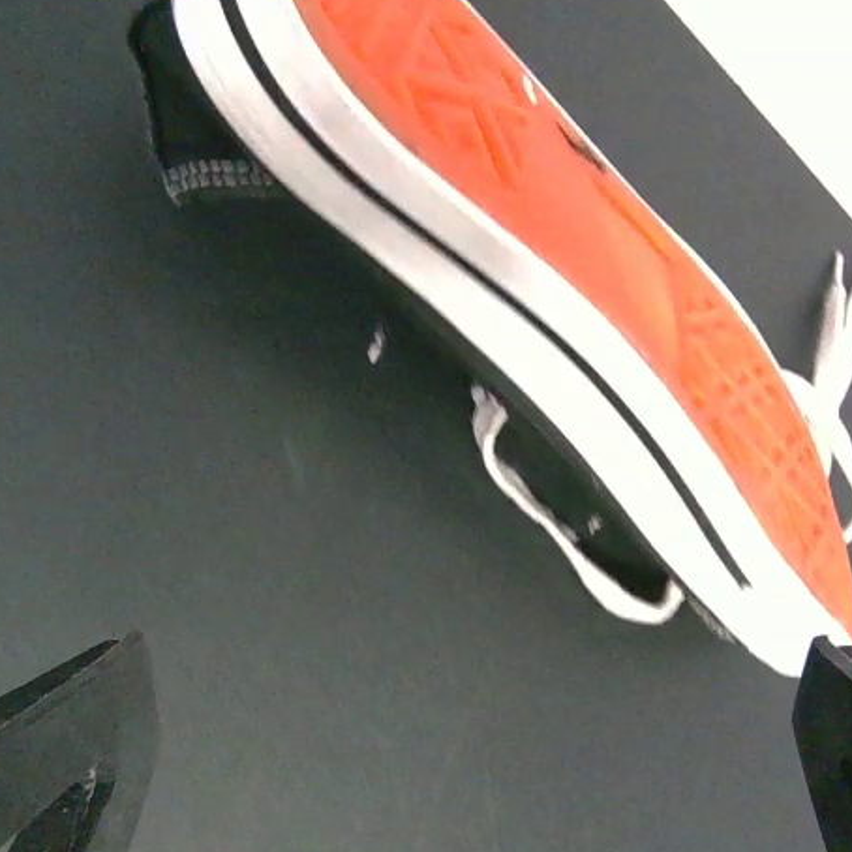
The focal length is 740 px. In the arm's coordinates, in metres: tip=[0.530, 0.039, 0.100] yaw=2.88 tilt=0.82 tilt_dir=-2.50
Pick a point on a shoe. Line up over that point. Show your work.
Shoe: at (368, 89)
Going straight down, the gripper lands at: (266, 625)
Offset right in the image ≈ -0.009 m, after correcting for the viewing angle (in raw pixels, the point is right of the landing spot)
Offset up in the image ≈ 0.093 m
Image right, in the arm's axes = (cos(yaw), sin(yaw)) = (cos(2.88), sin(2.88)) = (-0.966, 0.259)
Image up, in the arm's axes = (-sin(yaw), cos(yaw)) = (-0.259, -0.966)
Move = offset right * image right + offset up * image up = -0.009 * (-0.966, 0.259) + 0.093 * (-0.259, -0.966) = (-0.015, -0.092) m
Goal = tip + move = (0.530, 0.039) + (-0.015, -0.092) = (0.515, -0.053) m
Distance to move = sqrt((-0.015)^2 + (-0.092)^2) = 0.093 m
Lined up before moving (within 0.02 m)? 0.093 >= 0.02, so no
